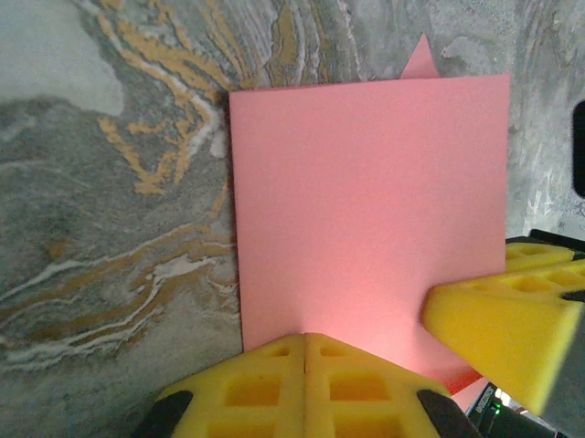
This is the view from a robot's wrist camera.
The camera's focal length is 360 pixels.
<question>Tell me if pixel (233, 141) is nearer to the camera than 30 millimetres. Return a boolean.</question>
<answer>false</answer>
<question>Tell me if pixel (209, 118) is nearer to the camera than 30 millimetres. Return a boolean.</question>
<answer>false</answer>
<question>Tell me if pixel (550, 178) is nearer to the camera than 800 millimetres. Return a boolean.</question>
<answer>true</answer>
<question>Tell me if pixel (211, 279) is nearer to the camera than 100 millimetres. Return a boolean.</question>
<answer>true</answer>
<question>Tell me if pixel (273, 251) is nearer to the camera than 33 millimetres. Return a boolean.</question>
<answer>false</answer>
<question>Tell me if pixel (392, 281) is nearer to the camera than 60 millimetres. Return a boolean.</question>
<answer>false</answer>
